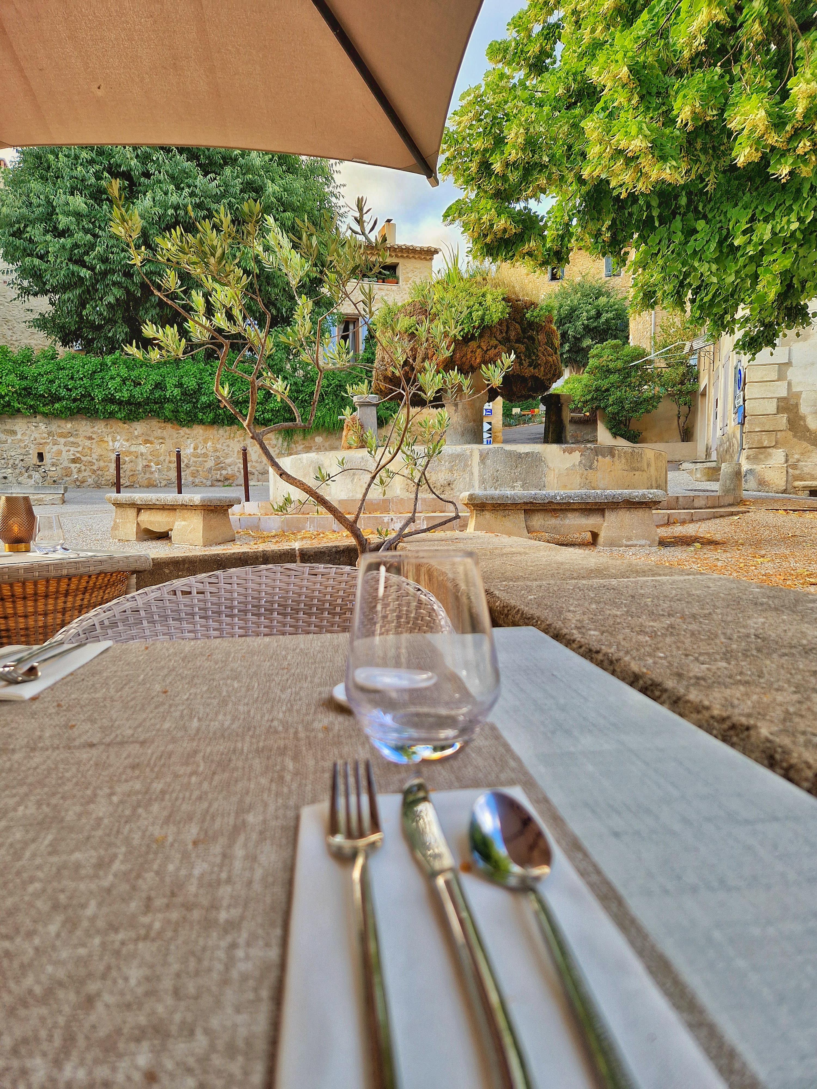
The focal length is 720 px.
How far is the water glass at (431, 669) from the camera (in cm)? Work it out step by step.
Edges: (416, 551), (416, 763)
Real span ≈ 12.6 cm
Span in the image = 763 − 551 = 212 px
Distance = focal length × real span / span in the image = 720 × 12.6 / 212 = 42.8 cm
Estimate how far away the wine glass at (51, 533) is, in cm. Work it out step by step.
Edges: (51, 514), (51, 553)
Real span ≈ 12.1 cm
Span in the image = 553 − 514 = 39 px
Distance = focal length × real span / span in the image = 720 × 12.1 / 39 = 223.4 cm
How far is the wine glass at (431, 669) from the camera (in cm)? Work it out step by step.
Edges: (422, 550), (422, 760)
Real span ≈ 12.4 cm
Span in the image = 760 − 550 = 210 px
Distance = focal length × real span / span in the image = 720 × 12.4 / 210 = 42.5 cm
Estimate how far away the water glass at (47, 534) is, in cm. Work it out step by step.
Edges: (49, 514), (49, 553)
Real span ≈ 12.2 cm
Span in the image = 553 − 514 = 39 px
Distance = focal length × real span / span in the image = 720 × 12.2 / 39 = 225.2 cm
